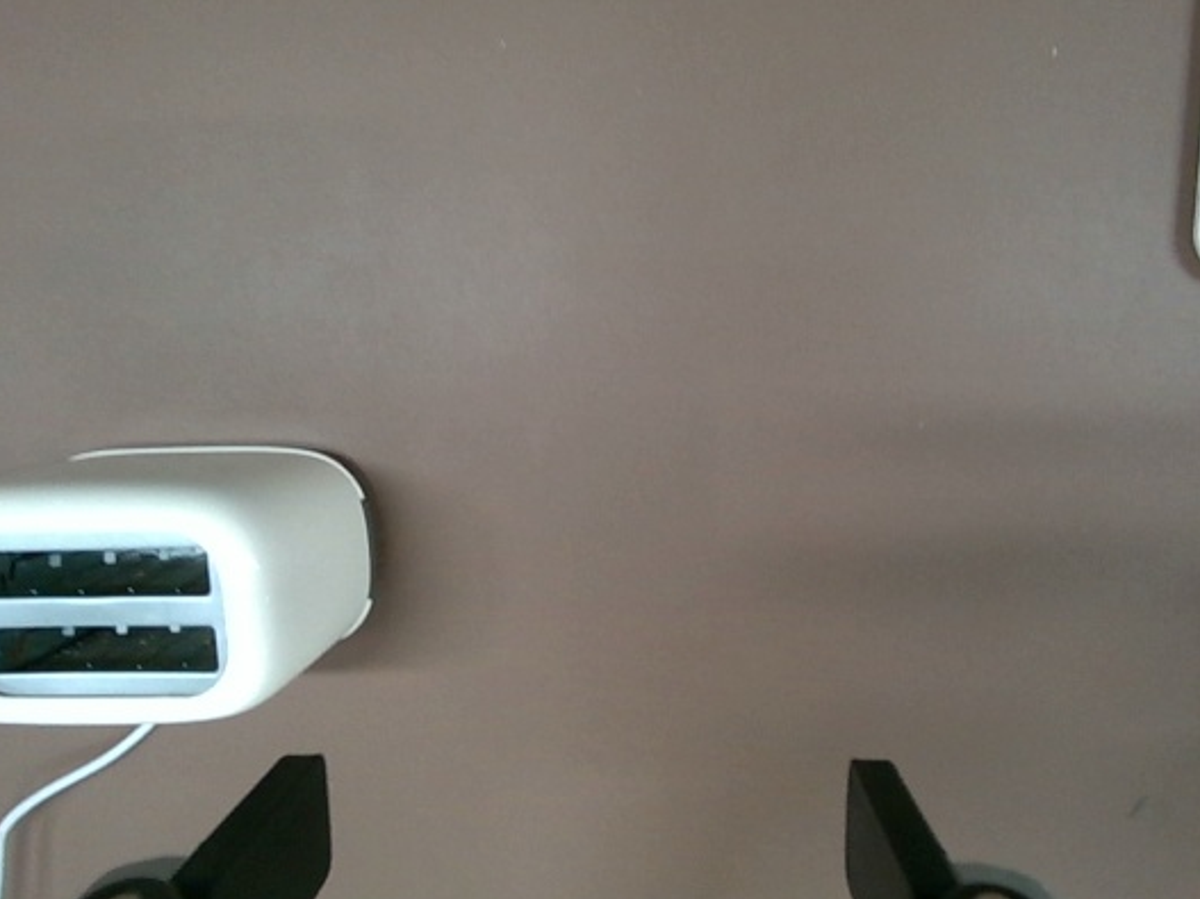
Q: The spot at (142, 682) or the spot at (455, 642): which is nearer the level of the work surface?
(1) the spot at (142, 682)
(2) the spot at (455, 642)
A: (2)
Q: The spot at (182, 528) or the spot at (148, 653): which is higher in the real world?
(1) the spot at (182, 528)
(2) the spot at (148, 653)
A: (1)
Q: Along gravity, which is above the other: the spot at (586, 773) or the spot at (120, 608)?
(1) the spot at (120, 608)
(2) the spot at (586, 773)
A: (1)
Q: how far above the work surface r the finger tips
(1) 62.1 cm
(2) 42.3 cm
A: (2)
